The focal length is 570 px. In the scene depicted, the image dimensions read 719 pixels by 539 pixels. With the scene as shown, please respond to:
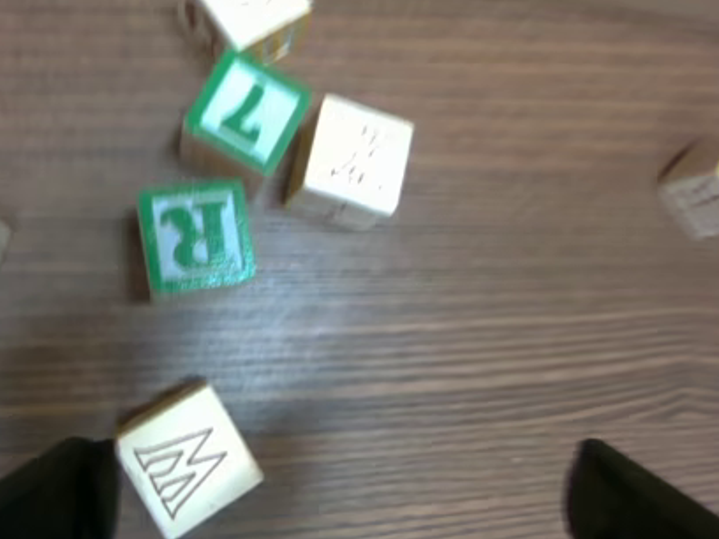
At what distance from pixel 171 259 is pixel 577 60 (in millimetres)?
201

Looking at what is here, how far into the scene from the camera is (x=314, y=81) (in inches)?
8.43

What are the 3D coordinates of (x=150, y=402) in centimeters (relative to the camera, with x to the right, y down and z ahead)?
(-6.7, 4.3, 17.9)

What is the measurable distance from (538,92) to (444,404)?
0.450ft

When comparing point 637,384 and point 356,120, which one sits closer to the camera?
point 356,120

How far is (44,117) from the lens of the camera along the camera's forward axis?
0.588ft

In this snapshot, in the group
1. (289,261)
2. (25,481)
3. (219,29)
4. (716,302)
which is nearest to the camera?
(25,481)

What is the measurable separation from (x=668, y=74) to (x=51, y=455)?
295 mm

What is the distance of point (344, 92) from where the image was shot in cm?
21.8

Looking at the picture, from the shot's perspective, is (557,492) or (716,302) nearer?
(557,492)

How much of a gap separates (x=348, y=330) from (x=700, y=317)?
164mm

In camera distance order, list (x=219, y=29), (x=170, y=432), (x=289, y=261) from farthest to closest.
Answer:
(x=289, y=261)
(x=219, y=29)
(x=170, y=432)

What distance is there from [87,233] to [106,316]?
0.090 feet

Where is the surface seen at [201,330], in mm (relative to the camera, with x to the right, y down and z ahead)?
(-52, 20, 186)

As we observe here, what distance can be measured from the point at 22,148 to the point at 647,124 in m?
0.26

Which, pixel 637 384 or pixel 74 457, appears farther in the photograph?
pixel 637 384

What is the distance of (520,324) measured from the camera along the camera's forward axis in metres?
0.23

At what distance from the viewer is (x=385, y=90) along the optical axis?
224 mm

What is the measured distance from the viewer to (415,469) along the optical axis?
8.10 inches

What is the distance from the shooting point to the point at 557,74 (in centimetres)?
25.3

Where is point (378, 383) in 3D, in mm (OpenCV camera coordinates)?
(6, 41, 206)

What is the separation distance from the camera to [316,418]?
0.20 m

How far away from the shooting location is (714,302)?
26.4 cm
